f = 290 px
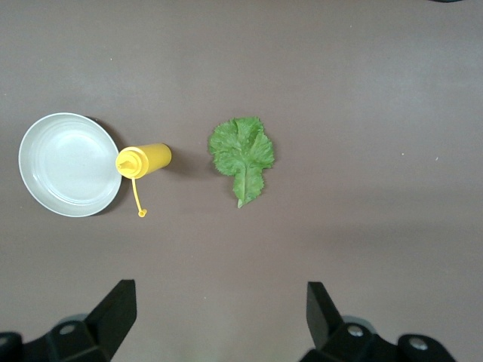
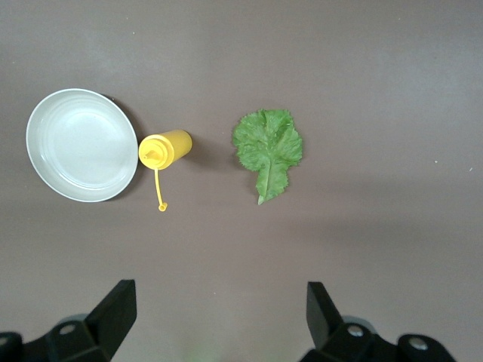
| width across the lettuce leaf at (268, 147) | 11.1cm |
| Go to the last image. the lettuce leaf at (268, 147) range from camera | 50.5cm |
